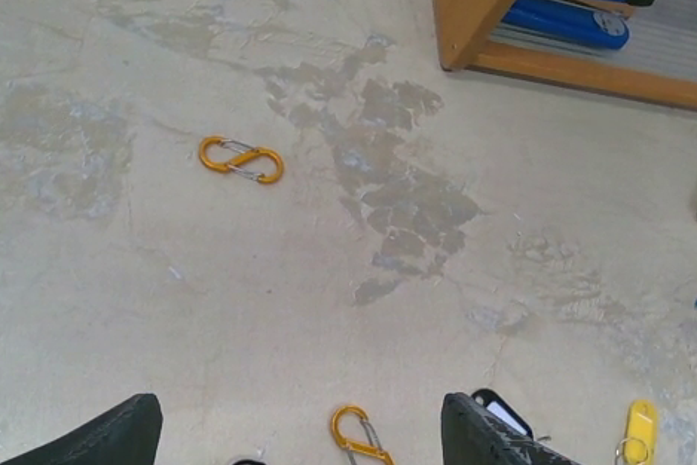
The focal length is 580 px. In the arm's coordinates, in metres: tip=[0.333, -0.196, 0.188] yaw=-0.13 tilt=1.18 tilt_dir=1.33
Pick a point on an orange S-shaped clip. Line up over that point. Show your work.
Orange S-shaped clip: at (245, 152)
Spot straight below the gripper: (225, 459)
Gap right in the image ~ 0.001 m
Gap up in the image ~ 0.184 m
Image right, in the arm's axes = (cos(yaw), sin(yaw)) = (cos(-0.13), sin(-0.13)) = (0.992, -0.130)
Image up, in the arm's axes = (-sin(yaw), cos(yaw)) = (0.130, 0.992)
Move = gap right * image right + gap up * image up = 0.001 * (0.992, -0.130) + 0.184 * (0.130, 0.992) = (0.025, 0.182) m
Target = tip + move = (0.333, -0.196) + (0.025, 0.182) = (0.358, -0.014) m
Distance to move = sqrt(0.025**2 + 0.182**2) = 0.184 m
Lined up before the move (within 0.02 m)? 0.184 >= 0.02, so no
